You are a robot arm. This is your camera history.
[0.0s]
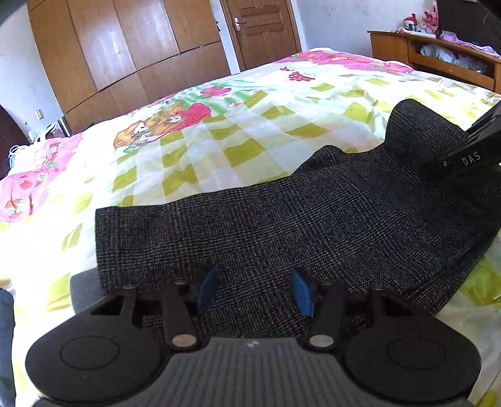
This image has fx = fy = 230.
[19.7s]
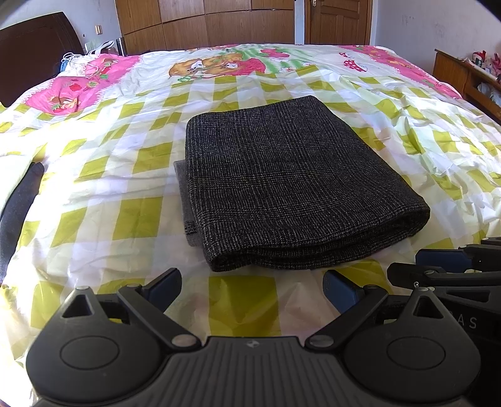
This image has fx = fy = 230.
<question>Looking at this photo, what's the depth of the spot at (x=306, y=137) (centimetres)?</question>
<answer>The camera is 26.0 centimeters from the spot at (x=306, y=137).</answer>
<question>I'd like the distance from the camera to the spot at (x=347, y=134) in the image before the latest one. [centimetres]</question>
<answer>Somewhere near 33.1 centimeters.</answer>
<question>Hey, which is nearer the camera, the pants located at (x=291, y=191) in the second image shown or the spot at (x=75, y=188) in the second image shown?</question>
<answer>Looks like the pants located at (x=291, y=191) in the second image shown.</answer>
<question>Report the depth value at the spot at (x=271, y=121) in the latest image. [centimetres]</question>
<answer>26.8 centimeters from the camera.</answer>
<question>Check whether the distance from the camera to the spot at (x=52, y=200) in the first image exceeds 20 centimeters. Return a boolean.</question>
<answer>True</answer>
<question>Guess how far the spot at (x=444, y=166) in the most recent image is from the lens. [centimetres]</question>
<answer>Roughly 29.5 centimeters from the viewpoint.</answer>
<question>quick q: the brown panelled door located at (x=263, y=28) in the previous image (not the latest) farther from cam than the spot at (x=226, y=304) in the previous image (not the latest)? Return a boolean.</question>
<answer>True</answer>
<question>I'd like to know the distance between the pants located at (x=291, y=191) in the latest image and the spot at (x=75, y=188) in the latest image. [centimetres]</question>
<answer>Straight line: 32.3 centimeters.</answer>
